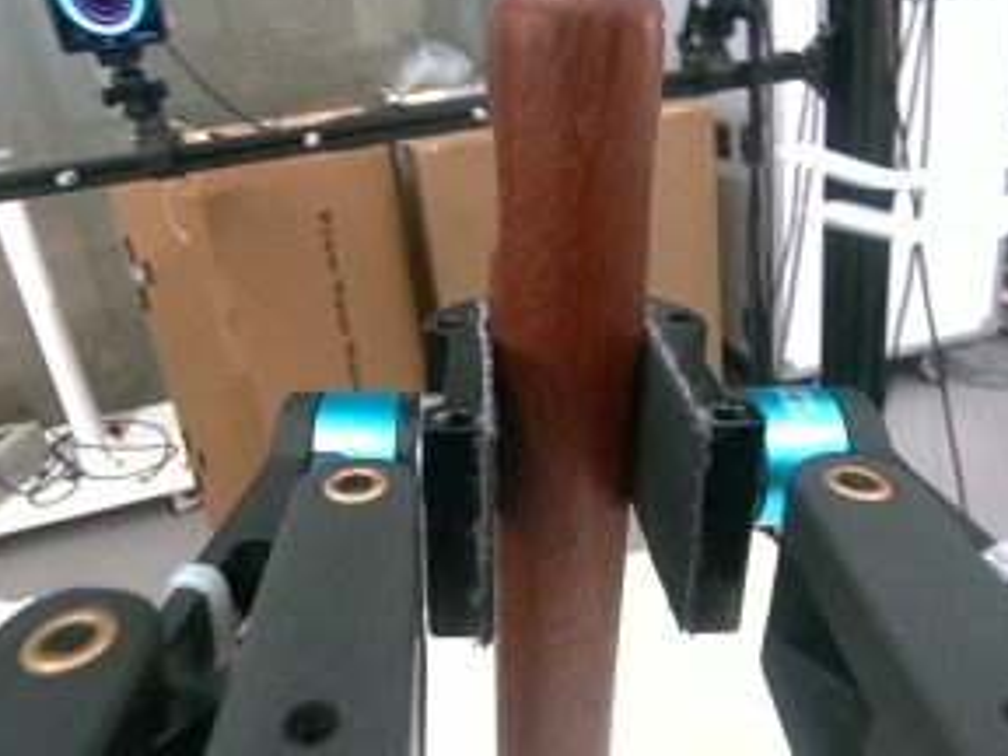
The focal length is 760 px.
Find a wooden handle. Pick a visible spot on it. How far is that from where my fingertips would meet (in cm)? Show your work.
Where the fingertips would meet: at (540, 379), depth ≈ 11.2 cm
Wooden handle: at (575, 22), depth ≈ 8.1 cm
Ahead = object depth - fingertip depth = 8.1 - 11.2 = -3.1 cm
Right of the fingertips ≈ 0.1 cm
Down from the fingertips ≈ -4.0 cm
Distance = sqrt(ahead^2 + right^2 + down^2) = sqrt((-3.1)^2 + 0.1^2 + (-4.0)^2) = 5.1 cm
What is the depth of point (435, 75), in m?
2.115
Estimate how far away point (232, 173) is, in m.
1.324
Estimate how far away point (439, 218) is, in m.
1.766
